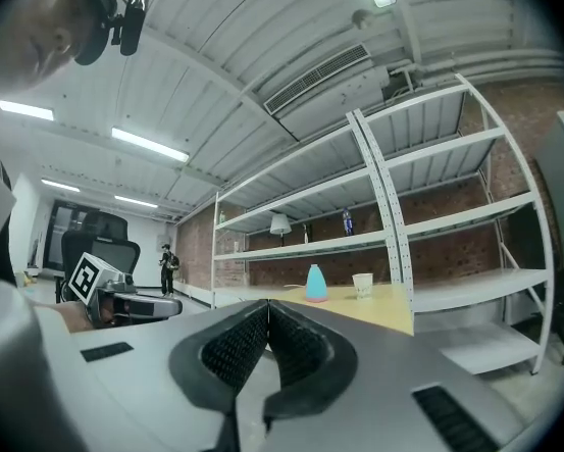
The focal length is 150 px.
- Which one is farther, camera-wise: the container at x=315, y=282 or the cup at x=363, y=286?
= container
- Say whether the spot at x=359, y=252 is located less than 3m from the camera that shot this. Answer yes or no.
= Yes.
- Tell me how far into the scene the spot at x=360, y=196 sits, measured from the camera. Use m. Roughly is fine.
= 1.35
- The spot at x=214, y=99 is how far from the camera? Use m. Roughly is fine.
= 1.52
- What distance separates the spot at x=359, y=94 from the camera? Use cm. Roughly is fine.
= 132
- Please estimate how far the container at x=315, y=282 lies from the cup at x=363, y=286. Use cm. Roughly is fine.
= 18
